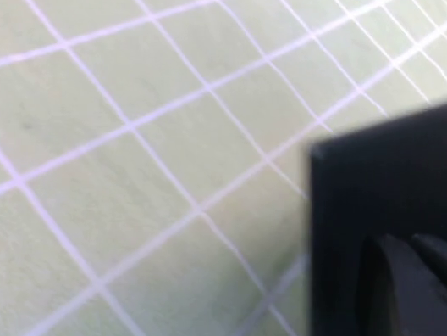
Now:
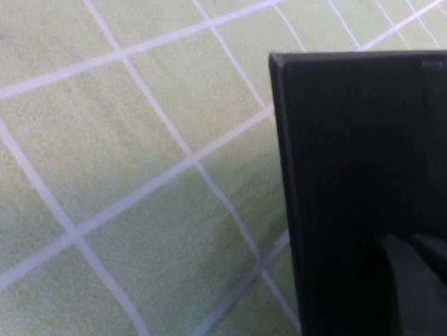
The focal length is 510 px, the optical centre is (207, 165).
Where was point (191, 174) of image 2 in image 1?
[198, 223]
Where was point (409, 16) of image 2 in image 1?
[409, 48]
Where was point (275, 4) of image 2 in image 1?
[270, 61]
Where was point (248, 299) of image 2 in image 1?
[256, 330]
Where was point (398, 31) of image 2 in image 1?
[398, 67]
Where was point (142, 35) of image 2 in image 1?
[149, 107]
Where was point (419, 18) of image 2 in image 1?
[422, 50]
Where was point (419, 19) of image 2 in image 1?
[422, 51]
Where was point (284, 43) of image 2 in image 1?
[280, 94]
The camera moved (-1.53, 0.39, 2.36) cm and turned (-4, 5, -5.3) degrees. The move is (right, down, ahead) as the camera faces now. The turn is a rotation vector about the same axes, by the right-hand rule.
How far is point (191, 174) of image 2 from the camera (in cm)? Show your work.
Same point in image 1: (198, 223)
Lens distortion: small
Corrected for the turn = (198, 223) rotated by (4, -5, 5.3) degrees = (150, 184)
Disparity in x = 150 - 191 = -41 px
Pixels from centre = 150 - 207 = -57 px
Depth = (focal length · move right - pixels from centre · move ahead) / disparity = (510 · (-1.53) - (-57) · 2.36) / (-41) = (-780.3 - (-134.52)) / (-41) = -645.78 / (-41) = 15.8 cm
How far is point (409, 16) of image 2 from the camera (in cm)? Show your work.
Same point in image 1: (409, 48)
Lens distortion: small
Corrected for the turn = (409, 48) rotated by (4, -5, 5.3) degrees = (373, 31)
Disparity in x = 373 - 409 = -36 px
Pixels from centre = 373 - 207 = 166 px
Depth = (focal length · move right - pixels from centre · move ahead) / disparity = (510 · (-1.53) - 166 · 2.36) / (-36) = (-780.3 - 391.76) / (-36) = -1172.06 / (-36) = 32.6 cm
